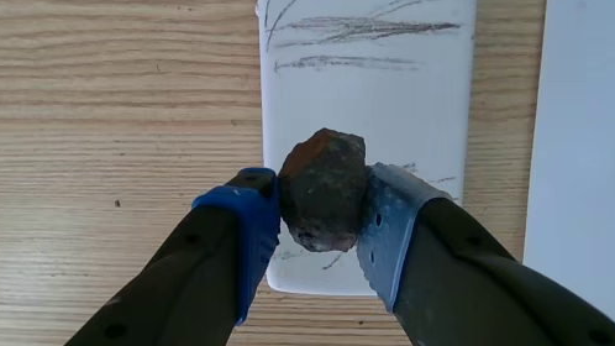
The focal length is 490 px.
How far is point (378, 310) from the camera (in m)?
0.17
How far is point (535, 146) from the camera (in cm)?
15.5
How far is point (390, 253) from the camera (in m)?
0.12
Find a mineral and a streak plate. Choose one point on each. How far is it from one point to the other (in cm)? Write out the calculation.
Mineral: at (322, 189), depth ≈ 12.5 cm
Streak plate: at (369, 92), depth ≈ 14.3 cm
Difference across the image ≈ 3.3 cm
Depth difference = 14.3 - 12.5 = 1.8 cm
Straight-line distance = √(difference across the image² + depth difference²) = √(3.3² + 1.8²) = 3.8 cm
